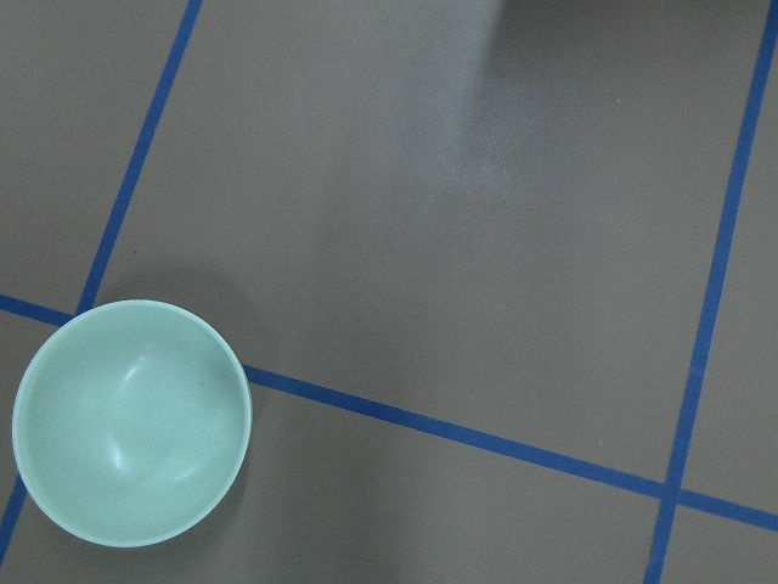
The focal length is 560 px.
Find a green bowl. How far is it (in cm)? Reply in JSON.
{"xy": [130, 431], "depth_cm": 35.5}
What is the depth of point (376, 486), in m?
0.360
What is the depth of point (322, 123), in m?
0.389
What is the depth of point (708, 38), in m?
0.390
